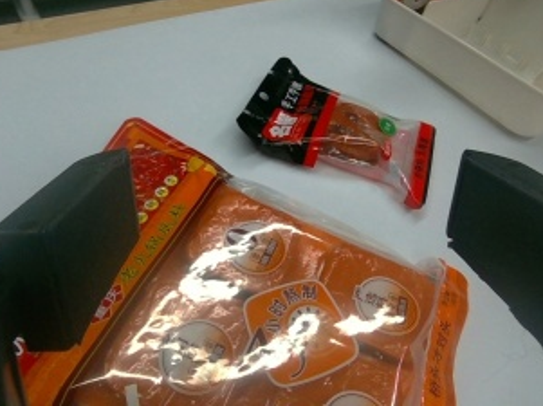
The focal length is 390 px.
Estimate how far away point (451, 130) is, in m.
0.36
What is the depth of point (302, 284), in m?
0.22
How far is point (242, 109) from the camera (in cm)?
33.4
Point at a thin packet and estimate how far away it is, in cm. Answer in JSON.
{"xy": [307, 125], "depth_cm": 30.6}
